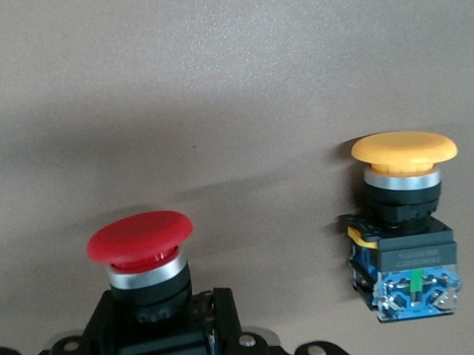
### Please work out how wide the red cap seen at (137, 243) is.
It's about 1.5 inches across.

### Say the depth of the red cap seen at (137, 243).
Maybe 5.4 inches.

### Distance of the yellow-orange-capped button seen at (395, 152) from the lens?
Maybe 6.2 inches.

